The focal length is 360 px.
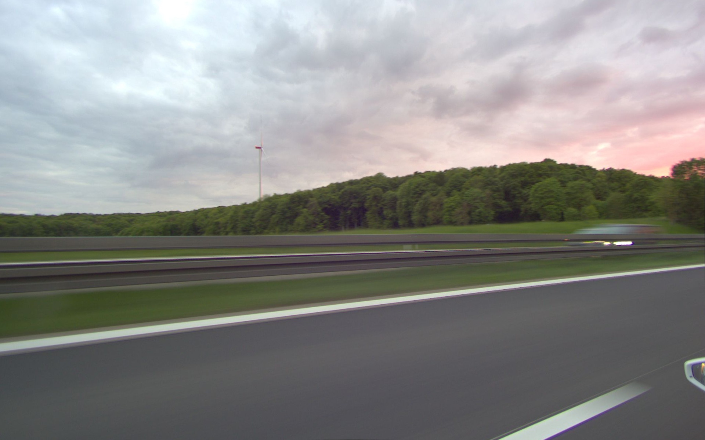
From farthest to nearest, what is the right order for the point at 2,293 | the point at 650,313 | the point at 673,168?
the point at 673,168, the point at 650,313, the point at 2,293

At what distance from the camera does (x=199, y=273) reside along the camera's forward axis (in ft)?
19.5

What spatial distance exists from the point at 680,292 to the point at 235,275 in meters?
9.52

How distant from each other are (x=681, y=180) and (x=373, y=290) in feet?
244

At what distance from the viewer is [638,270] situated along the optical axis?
38.5ft

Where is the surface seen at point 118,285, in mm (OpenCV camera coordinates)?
(-3519, 890, 5366)

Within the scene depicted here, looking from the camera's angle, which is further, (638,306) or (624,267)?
(624,267)

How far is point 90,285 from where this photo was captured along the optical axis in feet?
16.9

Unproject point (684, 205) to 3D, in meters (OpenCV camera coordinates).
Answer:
(53.64, -2.68, 58.87)

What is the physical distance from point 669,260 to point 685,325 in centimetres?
1145

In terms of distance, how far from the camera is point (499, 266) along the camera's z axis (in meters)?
11.0

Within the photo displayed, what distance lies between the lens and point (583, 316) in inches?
230

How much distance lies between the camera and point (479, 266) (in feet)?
32.8

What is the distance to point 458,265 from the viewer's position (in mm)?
9543

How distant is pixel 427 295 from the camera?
23.1ft

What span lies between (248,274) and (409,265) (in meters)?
3.62

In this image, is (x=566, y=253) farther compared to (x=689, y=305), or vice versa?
(x=566, y=253)

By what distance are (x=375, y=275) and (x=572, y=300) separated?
160 inches

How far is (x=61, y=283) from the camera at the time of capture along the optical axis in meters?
5.01

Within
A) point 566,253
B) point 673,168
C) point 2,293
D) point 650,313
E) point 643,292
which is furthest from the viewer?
point 673,168

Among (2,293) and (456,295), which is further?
(456,295)

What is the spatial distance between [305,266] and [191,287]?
2.48 meters

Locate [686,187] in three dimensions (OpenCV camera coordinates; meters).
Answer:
(52.64, -5.39, 57.45)
